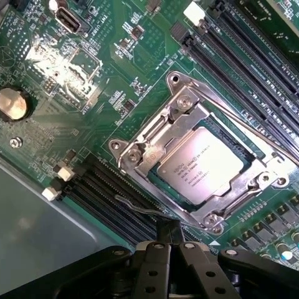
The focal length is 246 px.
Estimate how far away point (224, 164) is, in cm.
15.1
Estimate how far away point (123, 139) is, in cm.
16.0
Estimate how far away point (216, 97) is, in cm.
14.2
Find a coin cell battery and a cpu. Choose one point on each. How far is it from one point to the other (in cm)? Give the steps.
Coin cell battery: pixel (13, 102), depth ~ 15.3 cm
Cpu: pixel (200, 171), depth ~ 15.5 cm
Offset across the image ~ 12.5 cm
Depth offset = 15.5 - 15.3 = 0.2 cm
Straight-line distance = sqrt(offset across the image**2 + depth offset**2) = sqrt(12.5**2 + 0.2**2) = 12.5 cm
